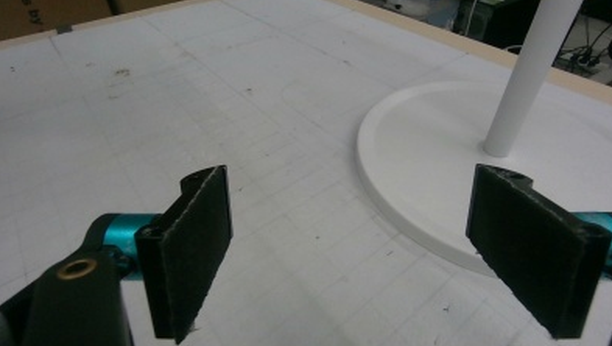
Depth to the table at column 178, row 86, please.
1: 8 in
2: 14 in
=> 2
Work out how far point column 38, row 180 is from the camera's viewpoint.
1: 5 in
2: 10 in
=> 2
Guess how far point column 42, row 240 is from the lens.
1: 14 in
2: 9 in
3: 22 in
=> 2
Could you estimate how far point column 225, row 187 is from the camera?
1: 8 in
2: 4 in
=> 2
What is the distance between the camera and point column 355, row 251?
1: 8 in
2: 5 in
=> 1
